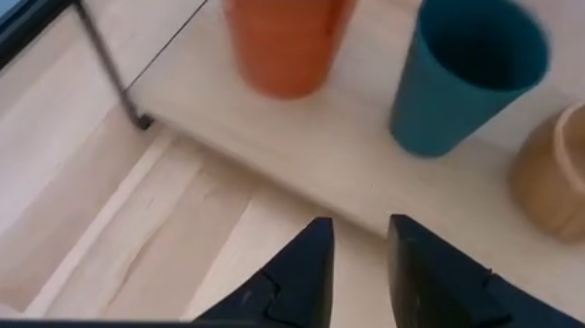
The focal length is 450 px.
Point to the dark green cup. (469,68)
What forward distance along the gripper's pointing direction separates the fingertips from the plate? I'd need a view that shows the plate, and this one doesn't.
